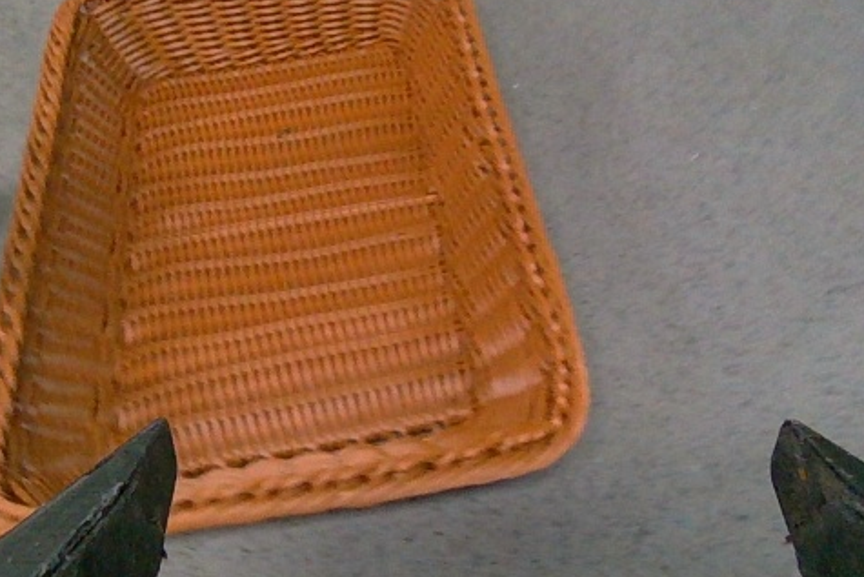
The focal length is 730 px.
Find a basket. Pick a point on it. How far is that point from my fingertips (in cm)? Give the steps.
Where the fingertips would meet: pixel (457, 439), depth ≈ 10.0 cm
Basket: pixel (277, 248), depth ≈ 39.2 cm
Forward = object depth - fingertip depth = 39.2 - 10.0 = 29.2 cm
Right of the fingertips ≈ -7.5 cm
Down from the fingertips ≈ -3.8 cm
Distance = sqrt(forward^2 + right^2 + down^2) = sqrt(29.2^2 + (-7.5)^2 + (-3.8)^2) = 30.4 cm
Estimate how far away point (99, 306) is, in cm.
36.0
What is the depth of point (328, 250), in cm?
38.9
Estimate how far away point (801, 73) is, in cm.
47.0
